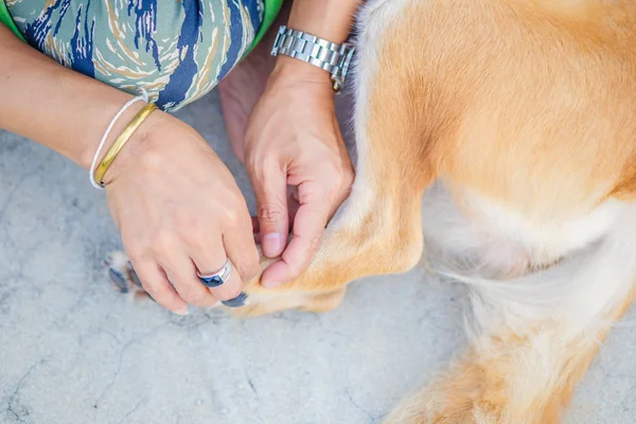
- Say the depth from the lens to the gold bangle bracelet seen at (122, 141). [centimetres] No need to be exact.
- 56 cm
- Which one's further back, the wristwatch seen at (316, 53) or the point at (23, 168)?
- the point at (23, 168)
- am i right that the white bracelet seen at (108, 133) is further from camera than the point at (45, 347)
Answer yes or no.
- no
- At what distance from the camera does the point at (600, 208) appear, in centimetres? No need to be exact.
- 63 cm
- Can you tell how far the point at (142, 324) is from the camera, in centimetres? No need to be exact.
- 73 cm
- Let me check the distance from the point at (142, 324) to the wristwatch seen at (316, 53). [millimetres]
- 258 mm
